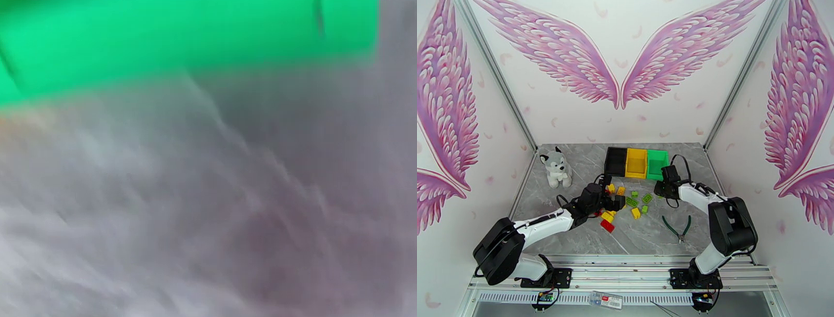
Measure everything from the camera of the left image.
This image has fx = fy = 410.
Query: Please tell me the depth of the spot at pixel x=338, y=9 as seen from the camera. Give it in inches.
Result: 3.7
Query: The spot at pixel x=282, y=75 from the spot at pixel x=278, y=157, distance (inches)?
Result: 1.1
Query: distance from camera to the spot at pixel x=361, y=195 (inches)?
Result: 4.9
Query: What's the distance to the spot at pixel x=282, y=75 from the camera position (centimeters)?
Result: 13.5
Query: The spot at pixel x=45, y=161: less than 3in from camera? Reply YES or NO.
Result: NO
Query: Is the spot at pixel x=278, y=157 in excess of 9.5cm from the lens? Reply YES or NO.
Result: YES
